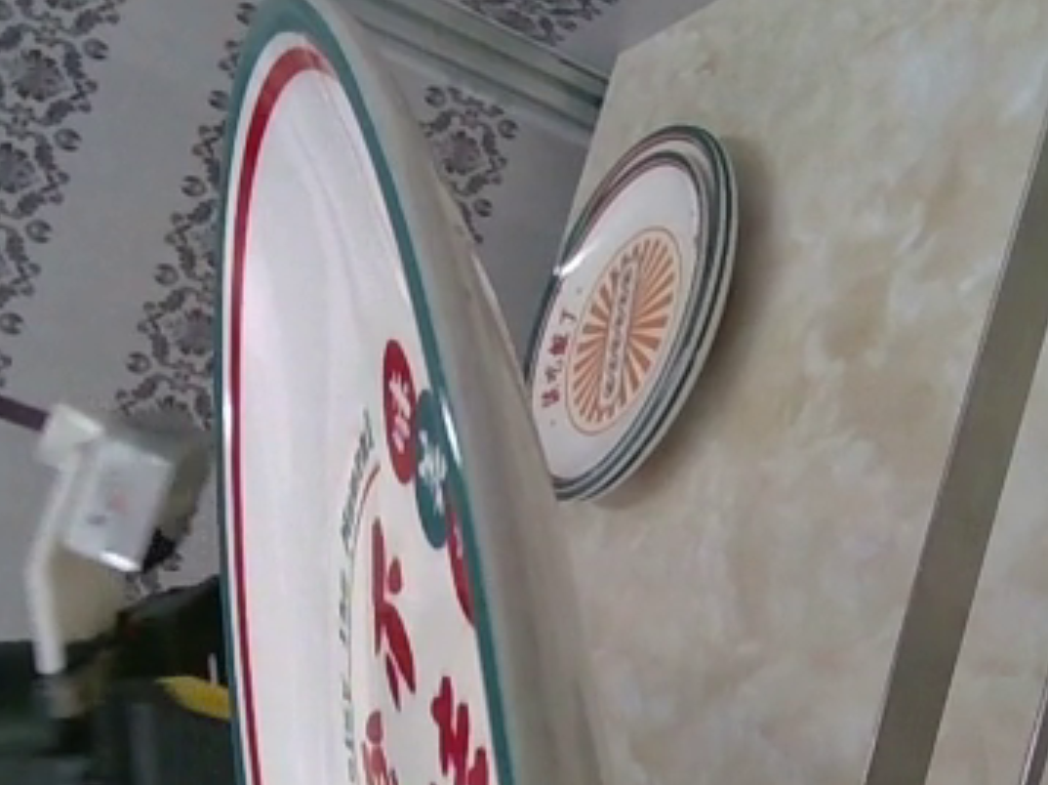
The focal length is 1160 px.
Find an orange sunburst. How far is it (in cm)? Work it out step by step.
Pixel: (633, 317)
Opposite edges: (574, 424), (670, 232)
Size in the image = sqrt((670 - 574)^2 + (424 - 232)^2) = 215 px
Real size ≈ 10.9 cm
Distance from the camera = focal length * real size / size in the image = 1160 * 10.9 / 215 = 58.8 cm
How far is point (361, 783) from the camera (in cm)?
17.5
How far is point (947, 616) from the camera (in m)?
0.36
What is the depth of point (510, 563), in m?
0.07
